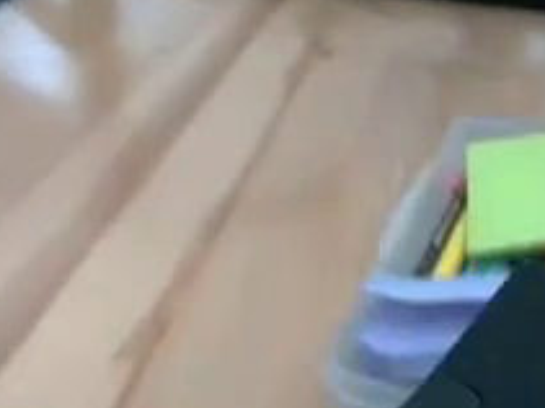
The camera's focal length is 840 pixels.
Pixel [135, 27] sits 25 in from the camera.
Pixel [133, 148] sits 18 in from the camera.
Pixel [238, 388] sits 12 in from the camera.
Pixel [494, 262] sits 14 in from the camera.
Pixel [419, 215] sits 16 in from the camera.
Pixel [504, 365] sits 3 in from the camera.
